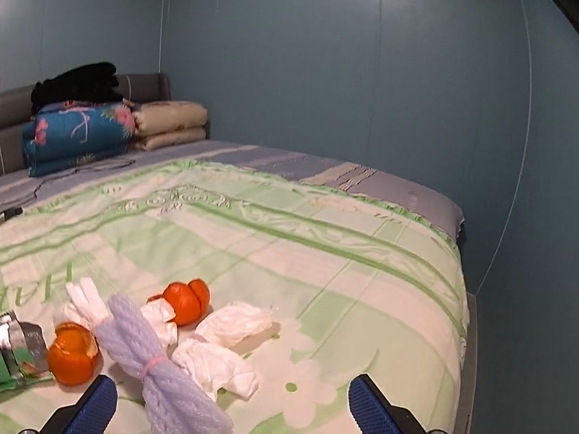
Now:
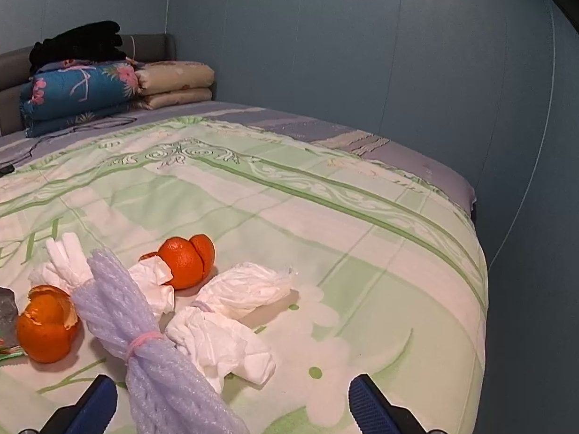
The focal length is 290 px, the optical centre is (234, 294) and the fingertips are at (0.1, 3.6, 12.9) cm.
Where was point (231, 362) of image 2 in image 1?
[222, 379]
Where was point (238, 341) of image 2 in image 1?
[228, 364]
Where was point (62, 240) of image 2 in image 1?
[79, 284]
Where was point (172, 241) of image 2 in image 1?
[173, 285]
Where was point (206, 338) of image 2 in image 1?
[203, 362]
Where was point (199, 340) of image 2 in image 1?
[198, 363]
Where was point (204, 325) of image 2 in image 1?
[201, 352]
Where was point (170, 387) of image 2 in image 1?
[176, 394]
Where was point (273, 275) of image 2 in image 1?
[257, 311]
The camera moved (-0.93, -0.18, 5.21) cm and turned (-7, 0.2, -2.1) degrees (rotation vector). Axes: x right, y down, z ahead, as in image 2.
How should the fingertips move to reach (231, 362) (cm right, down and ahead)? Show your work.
Same point in image 1: (222, 379)
Lens distortion: too large to triangulate
Depth by eye ~ 16.2 cm
Right of the camera = (x - centre x) * depth / focal length = (231 - 234) * 16.2 / 290 = -0.2 cm
Down from the camera = (y - centre y) * depth / focal length = (362 - 294) * 16.2 / 290 = 3.8 cm
Offset = (right, down, depth) - fingertips = (-0.2, 3.8, 16.2) - (0.1, 3.6, 12.9) = (-0.3, 0.2, 3.3) cm
Between the fingers? no
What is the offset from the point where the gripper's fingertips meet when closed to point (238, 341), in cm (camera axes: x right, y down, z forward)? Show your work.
Same point in image 1: (228, 364)
Lens distortion: too large to triangulate
Depth by eye ~ 18.0 cm
Right of the camera = (x - centre x) * depth / focal length = (238 - 234) * 18.0 / 290 = 0.2 cm
Down from the camera = (y - centre y) * depth / focal length = (341 - 294) * 18.0 / 290 = 2.9 cm
Offset = (right, down, depth) - fingertips = (0.2, 2.9, 18.0) - (0.1, 3.6, 12.9) = (0.1, -0.7, 5.1) cm
Between the fingers? no
